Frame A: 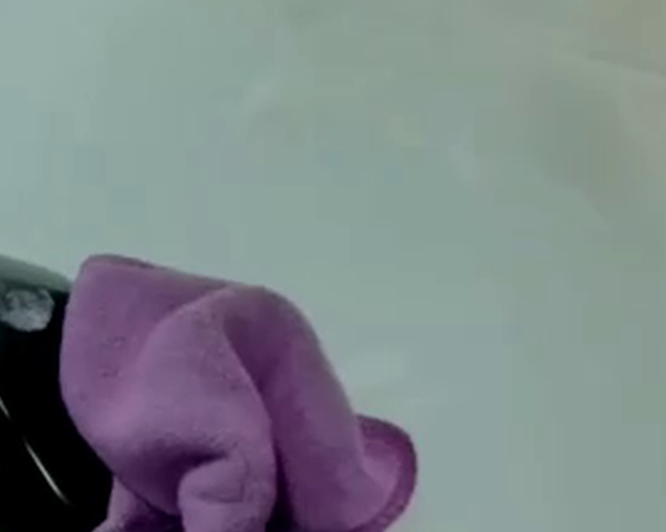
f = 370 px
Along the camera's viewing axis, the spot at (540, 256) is 10.8 centimetres out.
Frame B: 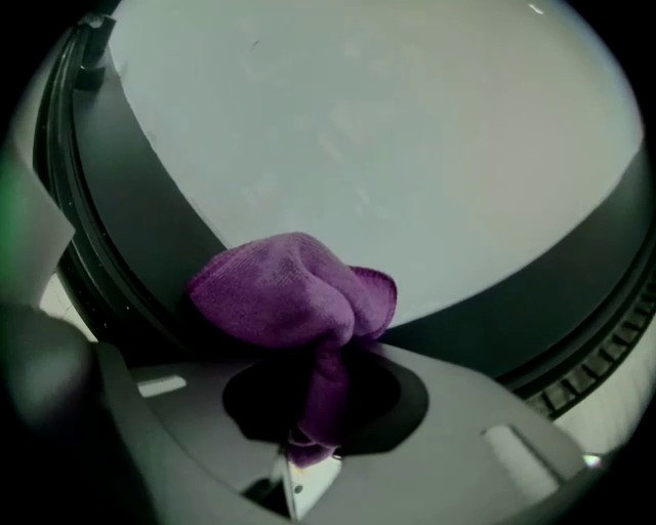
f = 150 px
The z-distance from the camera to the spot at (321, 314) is 8.2 centimetres.
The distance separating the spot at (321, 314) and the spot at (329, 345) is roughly 2.1 centimetres.
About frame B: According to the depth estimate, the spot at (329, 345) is 8.5 centimetres from the camera.
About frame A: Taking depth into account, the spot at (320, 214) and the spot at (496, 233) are 5.4 centimetres apart.
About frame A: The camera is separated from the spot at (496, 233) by 11.2 centimetres.
